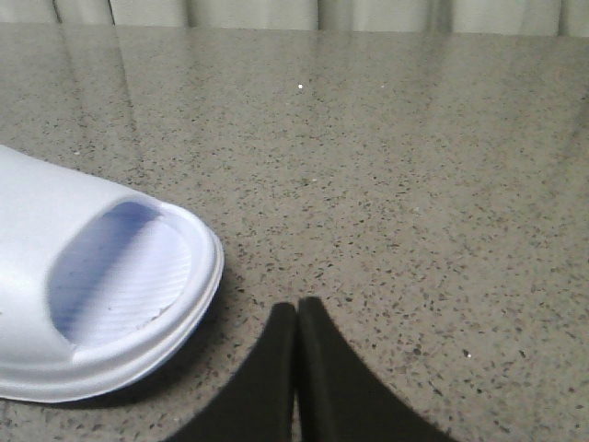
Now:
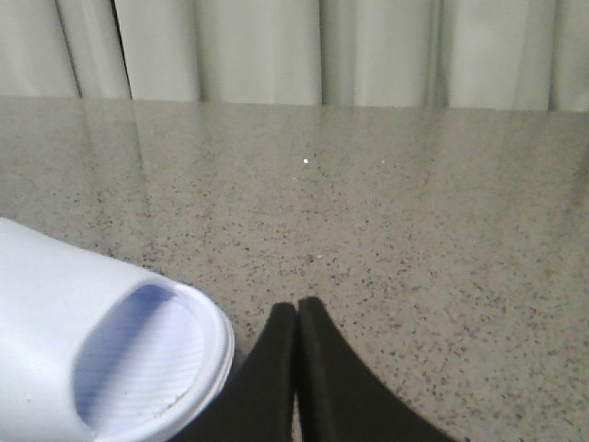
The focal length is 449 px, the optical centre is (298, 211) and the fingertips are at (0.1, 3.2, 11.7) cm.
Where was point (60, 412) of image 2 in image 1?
[35, 324]
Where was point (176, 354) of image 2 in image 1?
[162, 271]
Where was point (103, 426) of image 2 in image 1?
[84, 339]
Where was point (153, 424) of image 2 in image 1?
[136, 335]
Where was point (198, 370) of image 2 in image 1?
[184, 285]
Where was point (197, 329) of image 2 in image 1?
[184, 247]
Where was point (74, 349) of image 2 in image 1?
[48, 263]
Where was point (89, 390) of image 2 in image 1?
[70, 307]
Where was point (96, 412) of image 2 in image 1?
[76, 326]
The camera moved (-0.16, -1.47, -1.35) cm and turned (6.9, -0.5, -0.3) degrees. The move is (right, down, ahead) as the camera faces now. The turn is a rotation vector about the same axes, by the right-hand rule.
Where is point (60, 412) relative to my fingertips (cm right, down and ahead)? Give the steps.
Same point in image 1: (35, 324)
Lens distortion: small
Corrected for the turn = (35, 324) rotated by (-6.9, 0.5, 0.3) degrees = (29, 381)
Parallax in x = 29 - 60 = -31 px
Pixels from centre = 29 - 298 = -269 px
Depth = (focal length × move right - pixels from centre × move ahead) / parallax = (449 × (-0.16) - (-269) × (-1.35)) / (-31) = (-71.84 - 363.15) / (-31) = -434.99 / (-31) = 14.0 cm
Right of the camera = (x - centre x) × depth / focal length = (60 - 298) × 14.0 / 449 = -7.4 cm
Down from the camera = (y - centre y) × depth / focal length = (412 - 211) × 14.0 / 449 = 6.3 cm
Offset = (right, down, depth) - fingertips = (-7.4, 6.3, 14.0) - (0.1, 3.2, 11.7) = (-7.5, 3.1, 2.3) cm
If I closed now, would that point be between the fingertips? no
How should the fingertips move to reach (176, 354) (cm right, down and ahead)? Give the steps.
Same point in image 1: (162, 271)
Lens distortion: small
Corrected for the turn = (162, 271) rotated by (-6.9, 0.5, 0.3) degrees = (163, 326)
Parallax in y = 326 - 354 = -28 px
Pixels from centre = 326 - 211 = 115 px
Depth = (focal length × move down - pixels from centre × move ahead) / parallax = (449 × (-1.47) - 115 × (-1.35)) / (-28) = (-660.03 - (-155.25)) / (-28) = -504.78 / (-28) = 18.0 cm
Right of the camera = (x - centre x) × depth / focal length = (176 - 298) × 18.0 / 449 = -4.9 cm
Down from the camera = (y - centre y) × depth / focal length = (354 - 211) × 18.0 / 449 = 5.7 cm
Offset = (right, down, depth) - fingertips = (-4.9, 5.7, 18.0) - (0.1, 3.2, 11.7) = (-5.0, 2.5, 6.3) cm
If I closed now, would that point be between the fingertips? no
